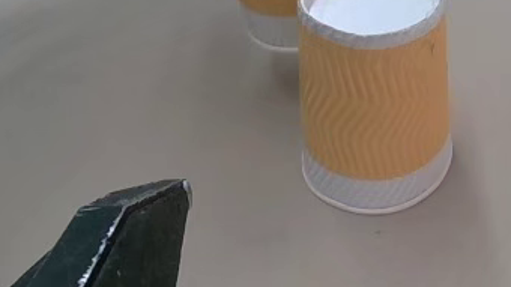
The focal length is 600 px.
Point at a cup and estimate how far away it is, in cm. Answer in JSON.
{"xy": [373, 72], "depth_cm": 21.9}
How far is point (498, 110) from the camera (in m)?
0.304
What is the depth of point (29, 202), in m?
0.291
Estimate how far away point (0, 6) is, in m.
0.410
